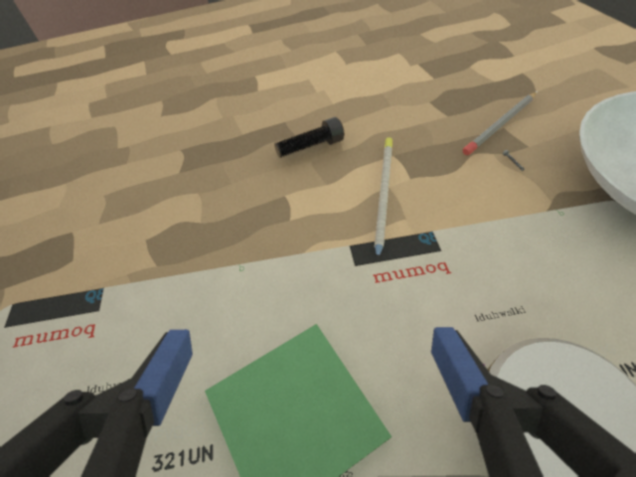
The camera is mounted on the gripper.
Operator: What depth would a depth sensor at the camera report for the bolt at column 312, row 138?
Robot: 37.2 cm
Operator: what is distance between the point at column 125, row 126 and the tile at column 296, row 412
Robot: 36.5 cm
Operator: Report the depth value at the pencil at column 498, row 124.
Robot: 38.0 cm
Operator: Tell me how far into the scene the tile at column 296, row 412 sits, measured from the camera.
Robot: 23.3 cm
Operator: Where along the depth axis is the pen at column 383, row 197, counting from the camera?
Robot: 33.1 cm
